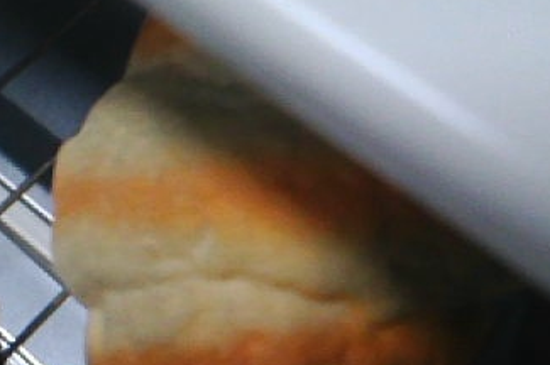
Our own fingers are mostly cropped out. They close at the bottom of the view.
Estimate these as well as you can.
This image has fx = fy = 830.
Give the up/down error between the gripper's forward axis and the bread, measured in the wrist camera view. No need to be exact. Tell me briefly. Should be 1 cm up.
